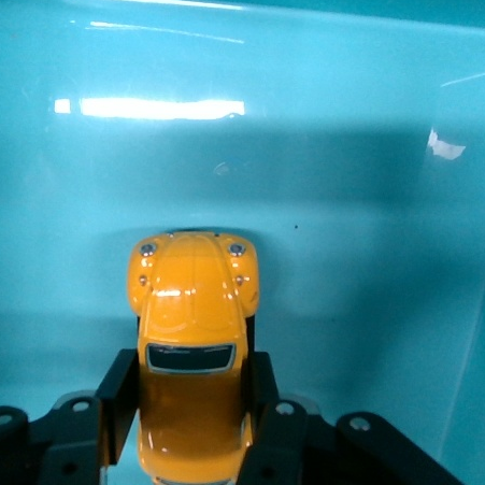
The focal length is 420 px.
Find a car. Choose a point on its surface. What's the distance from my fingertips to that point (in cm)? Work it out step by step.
Where the fingertips would meet: at (193, 389), depth: about 16.4 cm
Car: at (189, 298), depth: about 13.7 cm
Forward = object depth - fingertip depth = 13.7 - 16.4 = -2.7 cm
Right of the fingertips: about 0.1 cm
Down from the fingertips: about -4.0 cm
Distance = sqrt(forward^2 + right^2 + down^2) = sqrt((-2.7)^2 + 0.1^2 + (-4.0)^2) = 4.8 cm
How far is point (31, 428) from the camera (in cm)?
11.4
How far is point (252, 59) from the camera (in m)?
0.164
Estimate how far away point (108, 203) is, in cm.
17.8
